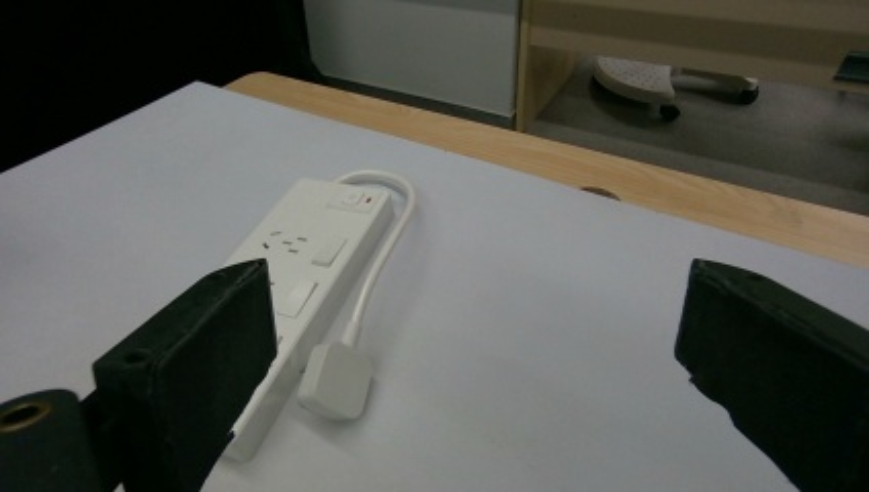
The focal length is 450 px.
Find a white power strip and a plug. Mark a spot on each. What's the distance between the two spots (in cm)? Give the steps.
White power strip: at (318, 234), depth ≈ 32.8 cm
Plug: at (337, 380), depth ≈ 23.8 cm
Gap in the image plane ≈ 8.7 cm
Depth gap = 32.8 − 23.8 = 9.0 cm
Distance = √(gap in the image plane² + depth gap²) = √(8.7² + 9.0²) = 12.5 cm
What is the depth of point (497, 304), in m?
0.30
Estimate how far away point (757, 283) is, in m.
0.08
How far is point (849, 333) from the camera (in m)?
0.06
